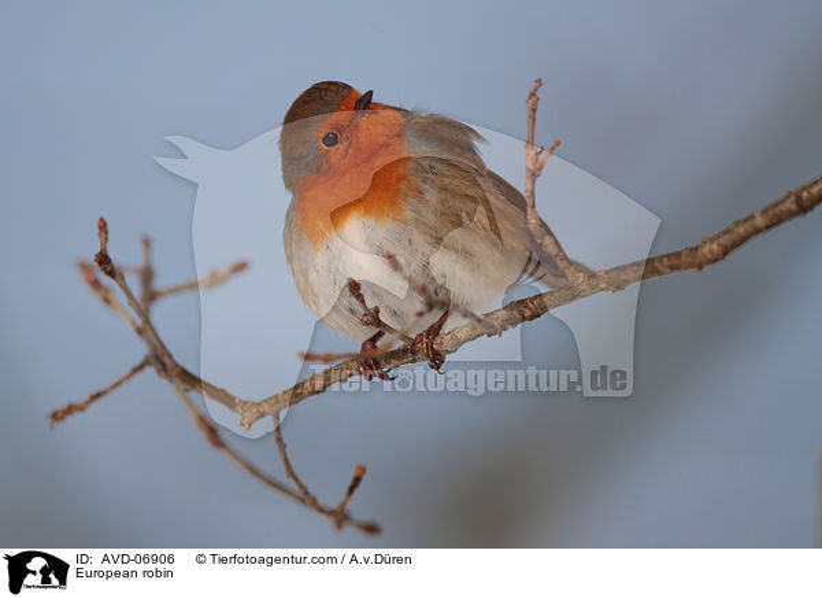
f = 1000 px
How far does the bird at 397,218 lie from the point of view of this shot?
30 cm.
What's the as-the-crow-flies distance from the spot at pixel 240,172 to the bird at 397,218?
5 cm.
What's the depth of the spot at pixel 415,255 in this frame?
31 cm.
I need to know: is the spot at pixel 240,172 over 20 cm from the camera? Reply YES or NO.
YES.
